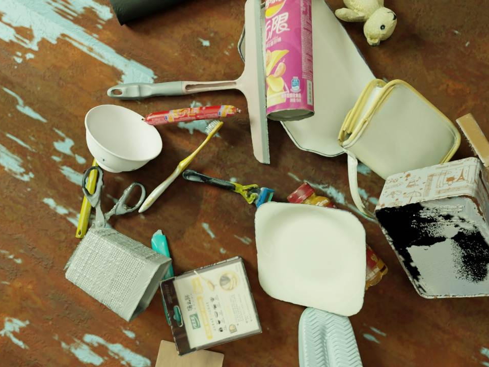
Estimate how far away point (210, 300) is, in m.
0.67
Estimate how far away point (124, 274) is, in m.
0.63
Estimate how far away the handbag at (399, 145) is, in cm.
67.8
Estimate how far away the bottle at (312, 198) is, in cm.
69.4
